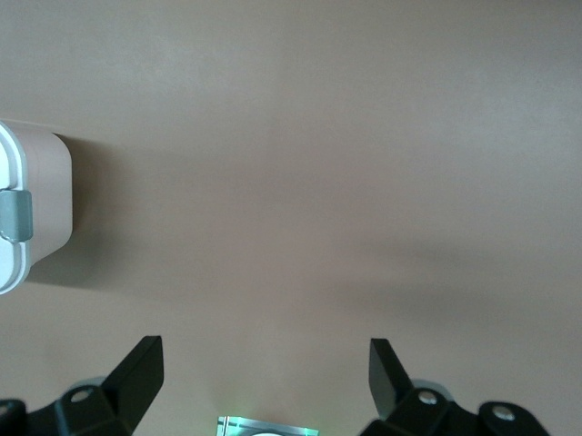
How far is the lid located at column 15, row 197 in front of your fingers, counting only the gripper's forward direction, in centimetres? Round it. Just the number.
26
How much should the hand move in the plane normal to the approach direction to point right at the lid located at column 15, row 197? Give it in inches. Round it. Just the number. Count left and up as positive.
[13, 2]
